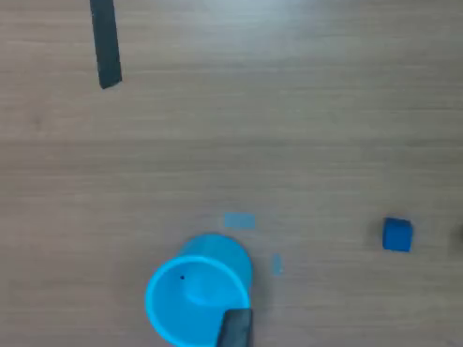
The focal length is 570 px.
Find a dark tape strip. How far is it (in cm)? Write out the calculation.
Location: (100, 6)
Opposite edges: (90, 5), (113, 2)
Span in pixels = √((113 − 90)² + (5 − 2)²) = 23 px
True span ≈ 2.3 cm
Depth = focal length × true span ÷ span in pixels = 570 × 2.3 ÷ 23 = 57.0 cm
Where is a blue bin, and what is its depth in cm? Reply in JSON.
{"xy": [197, 292], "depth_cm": 61.7}
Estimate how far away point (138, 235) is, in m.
0.613
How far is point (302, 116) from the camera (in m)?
0.571
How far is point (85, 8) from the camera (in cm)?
56.2
